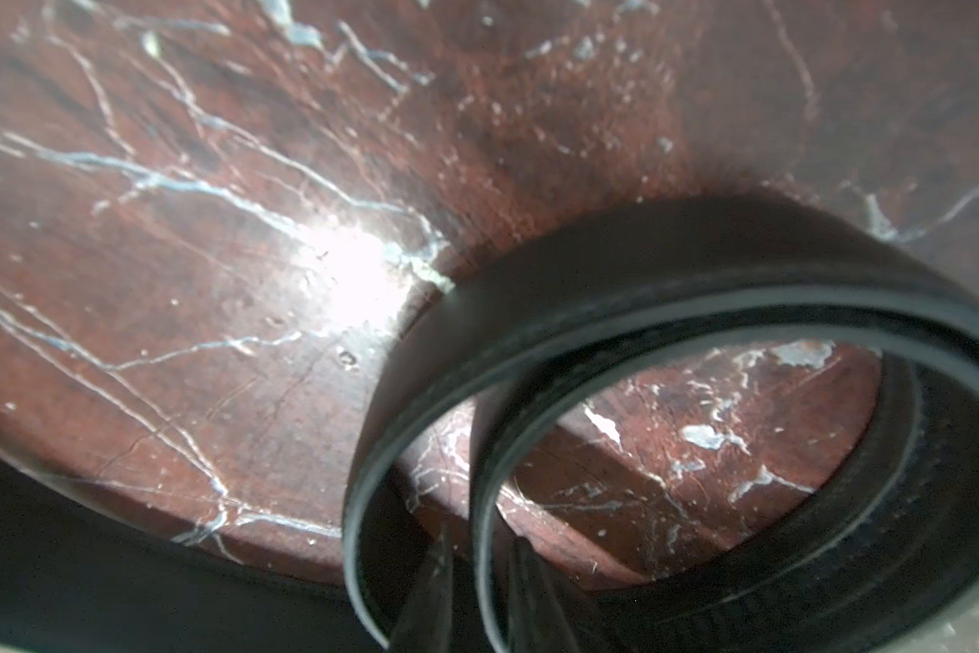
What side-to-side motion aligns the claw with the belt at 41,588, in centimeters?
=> left: 12.2 cm
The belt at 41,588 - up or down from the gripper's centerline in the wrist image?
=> down
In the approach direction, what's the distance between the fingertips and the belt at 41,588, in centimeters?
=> roughly 1.1 cm
